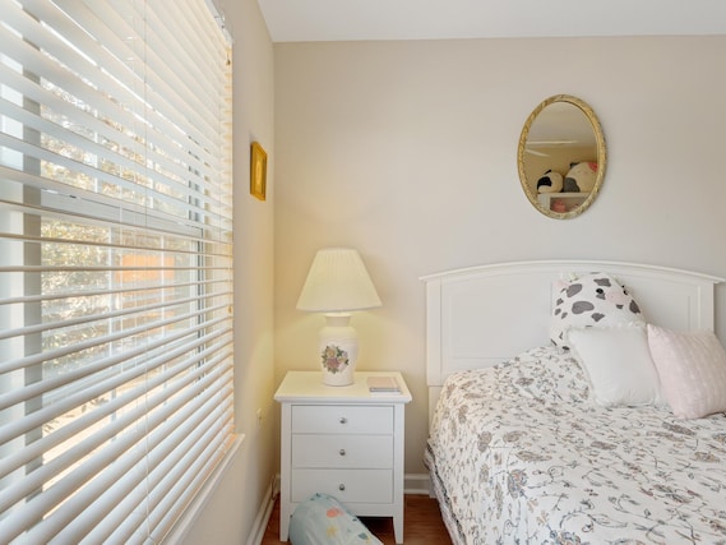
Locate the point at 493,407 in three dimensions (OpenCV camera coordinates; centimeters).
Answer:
(55, 57, 179)

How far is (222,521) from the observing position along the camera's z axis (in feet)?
4.62

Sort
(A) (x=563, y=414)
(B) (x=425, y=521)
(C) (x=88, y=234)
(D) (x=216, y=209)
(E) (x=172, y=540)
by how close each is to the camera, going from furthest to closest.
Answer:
1. (B) (x=425, y=521)
2. (A) (x=563, y=414)
3. (D) (x=216, y=209)
4. (E) (x=172, y=540)
5. (C) (x=88, y=234)

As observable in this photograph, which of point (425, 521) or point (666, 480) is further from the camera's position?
point (425, 521)

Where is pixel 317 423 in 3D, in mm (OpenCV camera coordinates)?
(-216, 700, 1928)

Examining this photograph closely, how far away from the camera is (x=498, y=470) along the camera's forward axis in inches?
55.3

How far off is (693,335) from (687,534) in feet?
4.19

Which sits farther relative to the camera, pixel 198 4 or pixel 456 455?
pixel 456 455

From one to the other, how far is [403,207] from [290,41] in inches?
45.1

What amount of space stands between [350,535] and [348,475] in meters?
0.28

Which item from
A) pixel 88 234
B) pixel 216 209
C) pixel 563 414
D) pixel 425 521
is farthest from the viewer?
pixel 425 521

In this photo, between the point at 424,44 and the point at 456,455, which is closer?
the point at 456,455

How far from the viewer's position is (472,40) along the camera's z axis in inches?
94.0

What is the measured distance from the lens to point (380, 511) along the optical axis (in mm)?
1916

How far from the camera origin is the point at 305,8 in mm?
2066

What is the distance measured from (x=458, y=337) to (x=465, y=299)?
0.71 ft

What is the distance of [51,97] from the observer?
63 cm

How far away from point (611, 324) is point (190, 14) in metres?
2.22

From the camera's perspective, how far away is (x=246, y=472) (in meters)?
1.74

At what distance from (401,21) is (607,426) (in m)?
2.13

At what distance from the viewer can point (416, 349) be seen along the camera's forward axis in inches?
94.4

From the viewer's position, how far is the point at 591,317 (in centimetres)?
216

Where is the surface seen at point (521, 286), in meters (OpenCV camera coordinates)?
(0.88, 0.08, 2.36)
